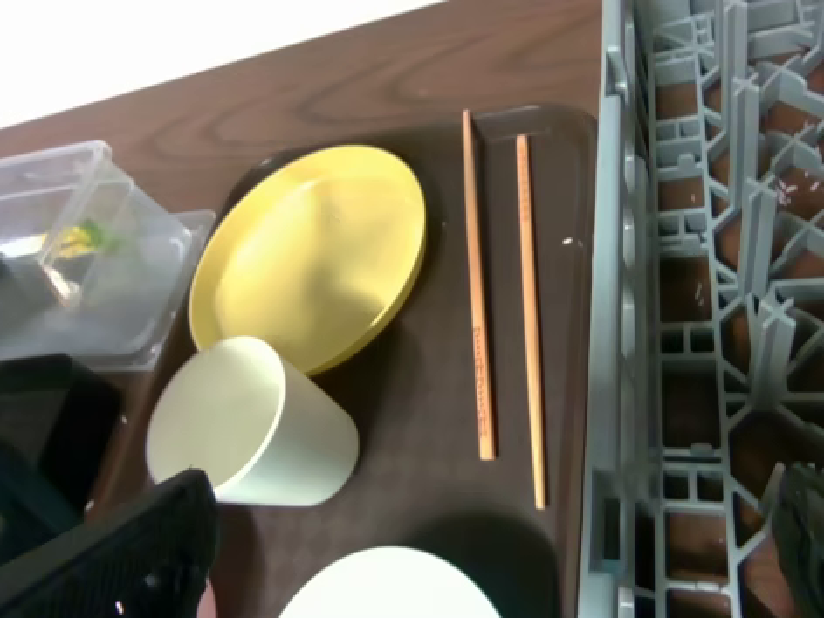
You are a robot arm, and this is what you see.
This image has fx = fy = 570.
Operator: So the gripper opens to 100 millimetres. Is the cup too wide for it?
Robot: no
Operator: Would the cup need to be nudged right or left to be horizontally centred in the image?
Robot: right
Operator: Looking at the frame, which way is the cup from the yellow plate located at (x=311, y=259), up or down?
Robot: down
